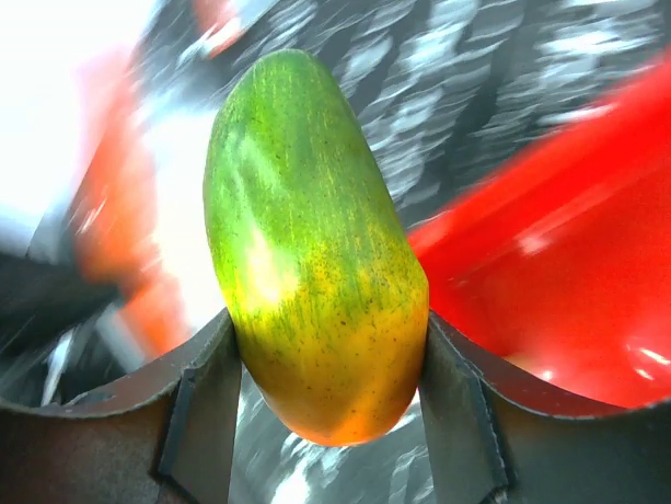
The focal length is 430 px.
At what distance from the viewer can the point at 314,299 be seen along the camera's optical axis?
0.105 meters

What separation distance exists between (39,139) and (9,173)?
0.062 metres

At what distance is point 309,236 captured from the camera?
107 millimetres

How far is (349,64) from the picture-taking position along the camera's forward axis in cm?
37.8

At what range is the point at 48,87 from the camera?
55.4 cm

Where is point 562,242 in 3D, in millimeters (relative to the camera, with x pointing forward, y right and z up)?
(266, 142, 6)

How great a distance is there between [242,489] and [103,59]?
56.1 centimetres

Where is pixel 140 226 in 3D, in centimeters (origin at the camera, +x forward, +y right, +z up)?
(51.8, -23.6, 3.1)

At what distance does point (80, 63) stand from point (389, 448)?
0.598 metres

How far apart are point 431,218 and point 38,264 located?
24.4 centimetres

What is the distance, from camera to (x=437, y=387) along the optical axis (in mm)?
108

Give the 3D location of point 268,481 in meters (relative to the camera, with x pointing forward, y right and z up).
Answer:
(0.372, -0.059, -0.202)

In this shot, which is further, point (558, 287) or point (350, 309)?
point (558, 287)

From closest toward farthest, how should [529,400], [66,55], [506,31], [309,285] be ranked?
[529,400] < [309,285] < [506,31] < [66,55]

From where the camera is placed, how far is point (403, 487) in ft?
1.007

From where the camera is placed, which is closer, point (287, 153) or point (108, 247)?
point (287, 153)

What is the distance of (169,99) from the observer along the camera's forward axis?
1.691 ft

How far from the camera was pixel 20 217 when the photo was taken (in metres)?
0.629

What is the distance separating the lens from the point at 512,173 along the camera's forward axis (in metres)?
0.218

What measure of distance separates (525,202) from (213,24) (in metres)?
0.420

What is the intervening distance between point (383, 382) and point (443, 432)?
20 mm

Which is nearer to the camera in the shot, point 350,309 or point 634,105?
point 350,309

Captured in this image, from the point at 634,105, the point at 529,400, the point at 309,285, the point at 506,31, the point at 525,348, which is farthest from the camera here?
the point at 506,31
